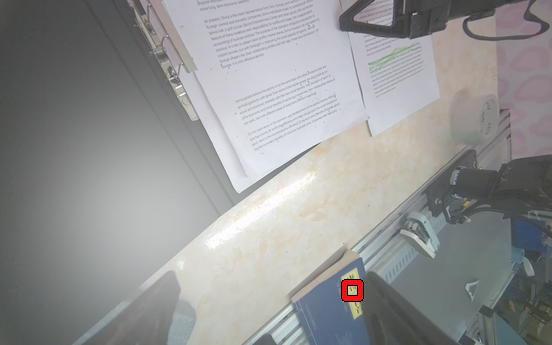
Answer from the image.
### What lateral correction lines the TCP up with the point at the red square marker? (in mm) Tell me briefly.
140 mm to the right.

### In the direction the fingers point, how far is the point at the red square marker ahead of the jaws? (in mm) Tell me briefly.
The point at the red square marker: 140 mm.

